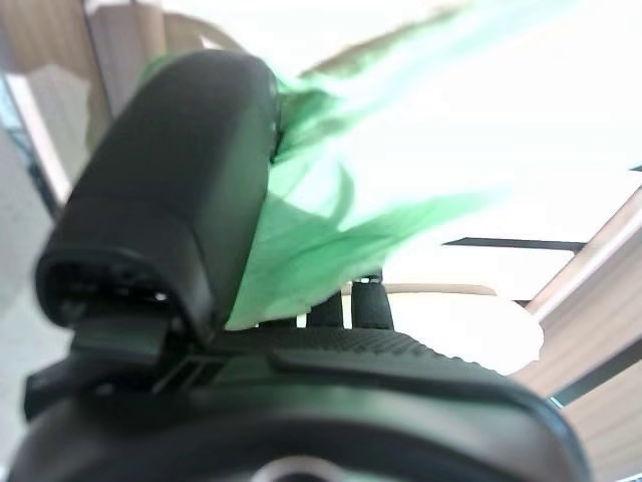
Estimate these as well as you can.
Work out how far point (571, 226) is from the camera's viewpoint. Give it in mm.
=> Roughly 219 mm from the viewpoint.
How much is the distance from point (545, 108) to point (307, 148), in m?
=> Just about 0.125 m.
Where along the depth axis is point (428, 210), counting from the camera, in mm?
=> I'd say 172 mm.
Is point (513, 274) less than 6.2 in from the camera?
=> nope
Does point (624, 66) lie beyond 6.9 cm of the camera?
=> yep
